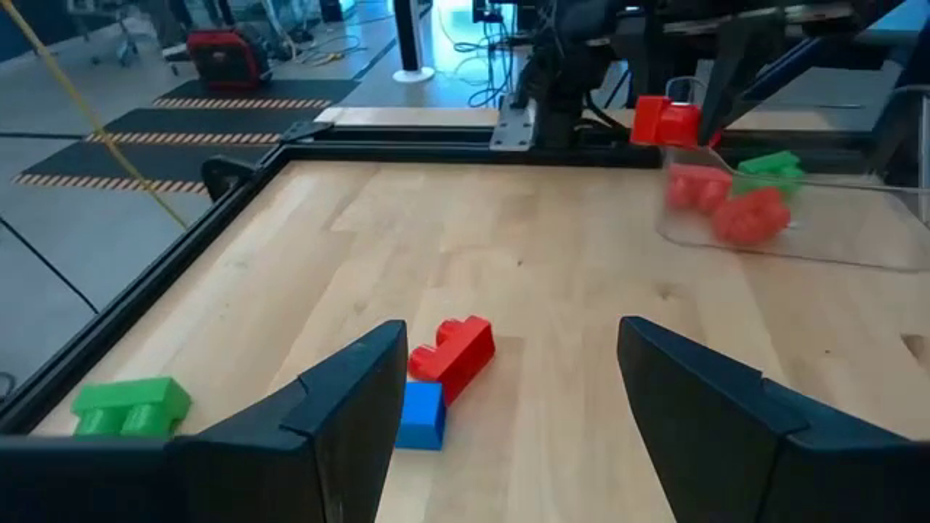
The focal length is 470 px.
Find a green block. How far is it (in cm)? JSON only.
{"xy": [137, 407], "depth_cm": 31.8}
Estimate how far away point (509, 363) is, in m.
0.363
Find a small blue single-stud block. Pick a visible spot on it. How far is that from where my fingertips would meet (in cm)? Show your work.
Where the fingertips would meet: pixel (512, 348), depth ≈ 11.0 cm
Small blue single-stud block: pixel (422, 429), depth ≈ 29.5 cm
Ahead = object depth - fingertip depth = 29.5 - 11.0 = 18.5 cm
Right of the fingertips ≈ -3.9 cm
Down from the fingertips ≈ 8.3 cm
Distance = √(ahead² + right² + down²) = √(18.5² + (-3.9)² + 8.3²) = 20.6 cm
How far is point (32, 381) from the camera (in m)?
0.355
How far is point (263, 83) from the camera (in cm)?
369.7
